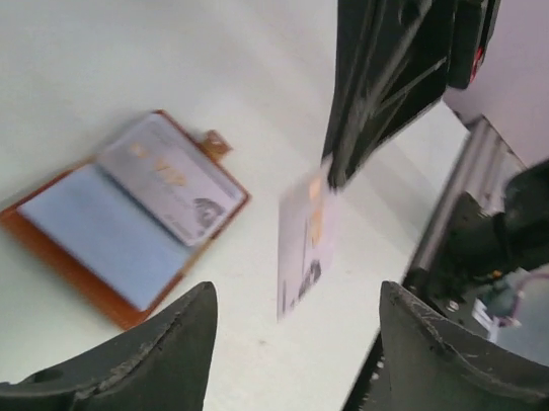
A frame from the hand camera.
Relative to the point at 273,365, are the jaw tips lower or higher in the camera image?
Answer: higher
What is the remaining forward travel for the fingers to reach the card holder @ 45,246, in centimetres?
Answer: 7.7 centimetres
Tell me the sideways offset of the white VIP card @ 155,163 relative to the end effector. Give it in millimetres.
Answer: left 105 millimetres
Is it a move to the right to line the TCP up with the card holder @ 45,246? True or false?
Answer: false
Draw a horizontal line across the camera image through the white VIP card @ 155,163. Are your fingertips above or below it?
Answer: below
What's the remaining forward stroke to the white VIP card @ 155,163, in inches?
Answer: 6.4 inches
